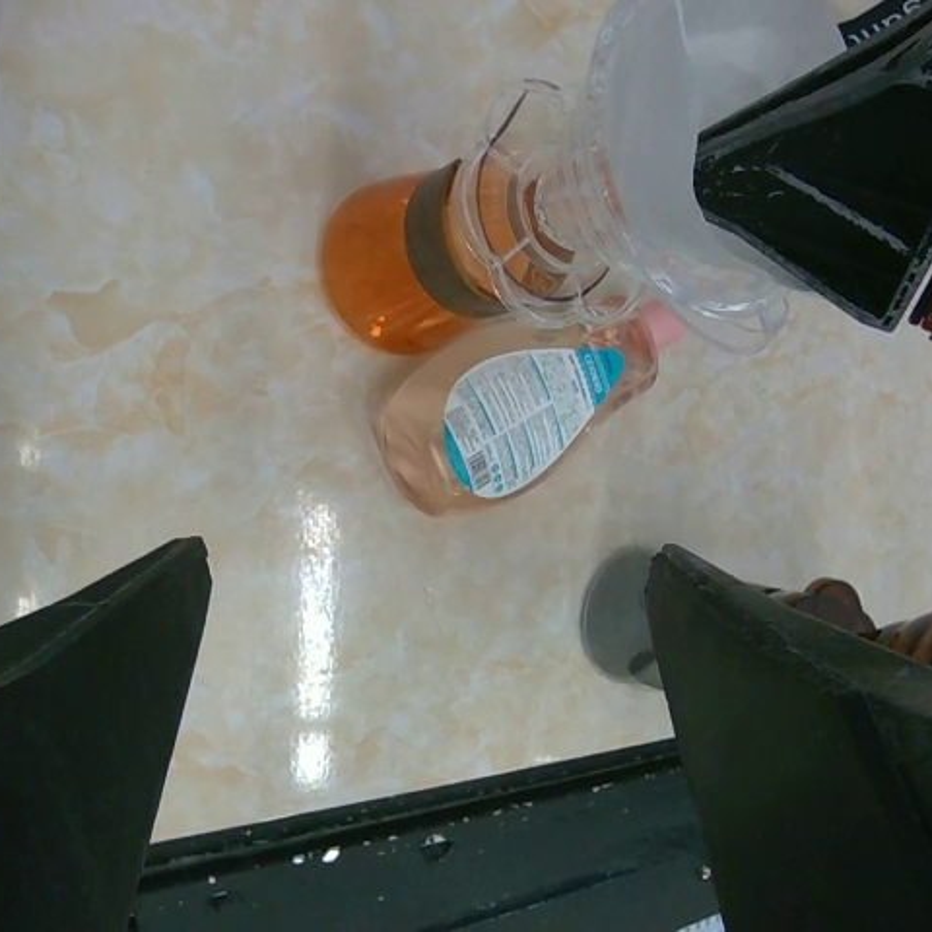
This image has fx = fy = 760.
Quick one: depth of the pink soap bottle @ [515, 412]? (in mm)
383mm
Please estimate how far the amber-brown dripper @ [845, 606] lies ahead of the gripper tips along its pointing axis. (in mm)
110mm
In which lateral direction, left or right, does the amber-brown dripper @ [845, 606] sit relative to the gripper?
right
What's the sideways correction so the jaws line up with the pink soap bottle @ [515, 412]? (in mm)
right 46mm
